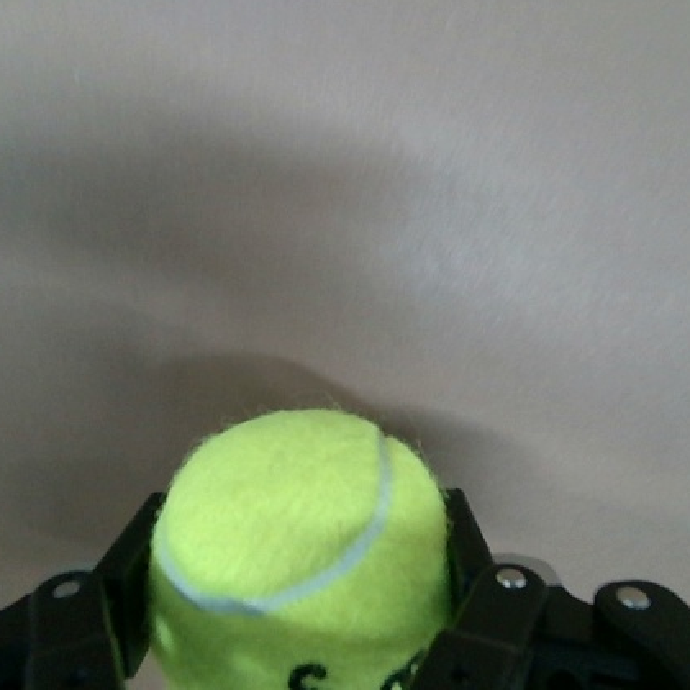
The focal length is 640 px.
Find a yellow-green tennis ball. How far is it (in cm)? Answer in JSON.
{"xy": [300, 562], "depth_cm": 11.1}
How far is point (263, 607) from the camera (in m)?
0.11
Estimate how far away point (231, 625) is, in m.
0.11
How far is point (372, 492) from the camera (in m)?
0.12
